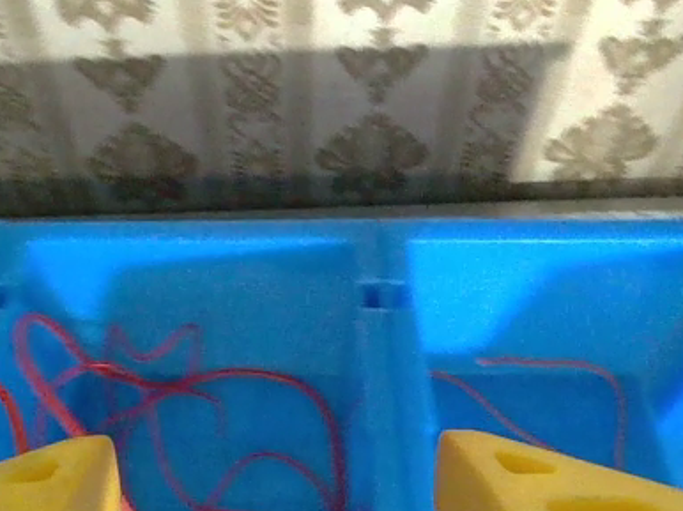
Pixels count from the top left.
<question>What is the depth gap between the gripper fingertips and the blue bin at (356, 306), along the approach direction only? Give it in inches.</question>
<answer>5.8in</answer>
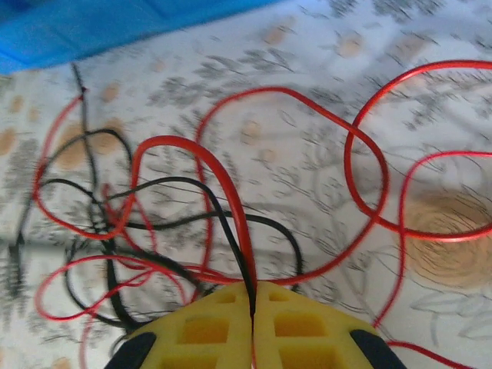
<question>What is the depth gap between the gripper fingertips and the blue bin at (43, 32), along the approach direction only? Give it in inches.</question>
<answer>6.5in</answer>
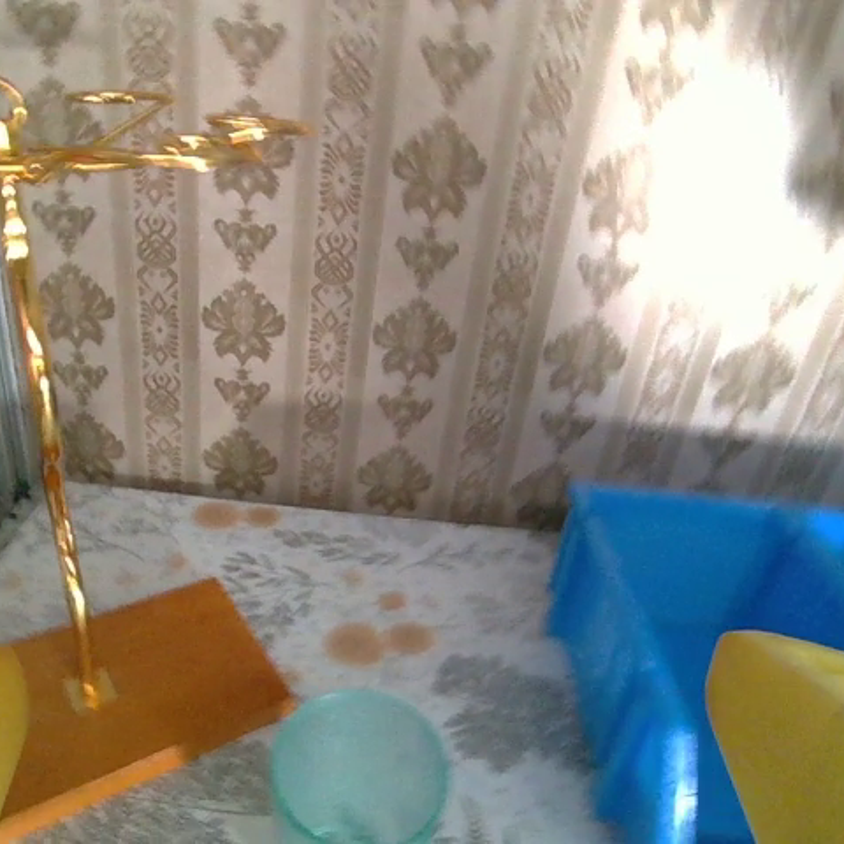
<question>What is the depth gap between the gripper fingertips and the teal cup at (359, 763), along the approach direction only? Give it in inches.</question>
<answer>5.6in</answer>
